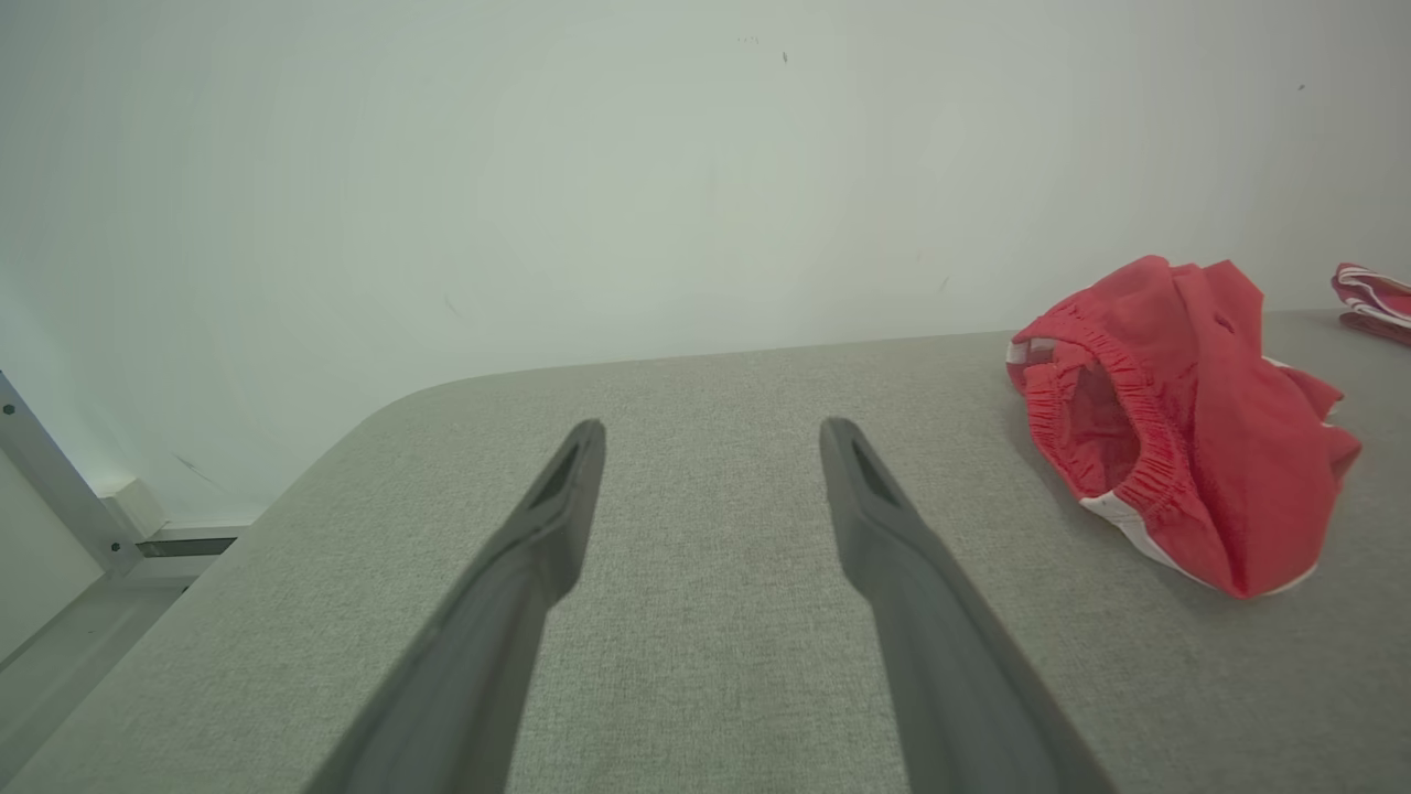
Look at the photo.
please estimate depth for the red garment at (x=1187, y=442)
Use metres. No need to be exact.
I'd say 0.25 m.
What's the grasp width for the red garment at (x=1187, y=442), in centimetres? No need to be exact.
That'd be about 10 cm.
